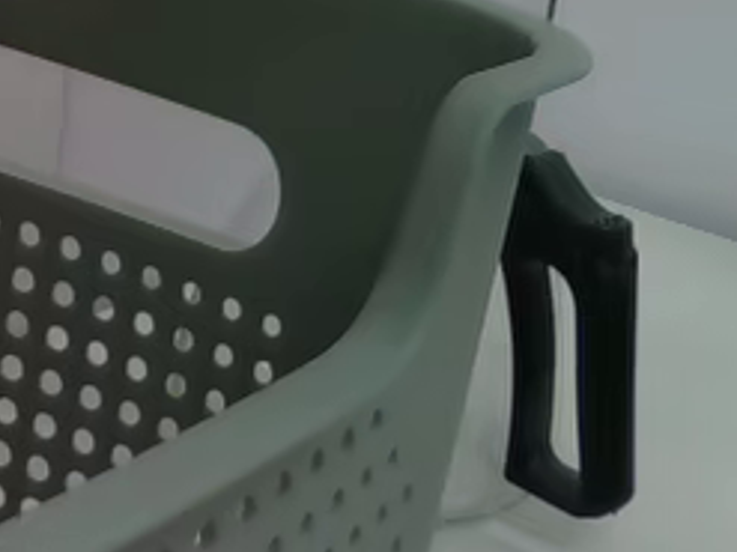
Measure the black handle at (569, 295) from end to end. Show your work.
Physical size ≈ 10.6 cm
Endpoints: (569, 162), (569, 511)
Size in pixels = 511 - 162 = 349 px
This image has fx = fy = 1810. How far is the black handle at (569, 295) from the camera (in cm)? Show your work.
Distance from the camera = focal length × physical size / size in pixels = 1810 × 10.6 / 349 = 55.0 cm
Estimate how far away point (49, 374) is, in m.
0.388
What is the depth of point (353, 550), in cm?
28.8
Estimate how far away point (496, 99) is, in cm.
26.6
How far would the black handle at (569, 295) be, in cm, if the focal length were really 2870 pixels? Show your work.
Distance from the camera = focal length × physical size / size in pixels = 2870 × 10.6 / 349 = 87.2 cm
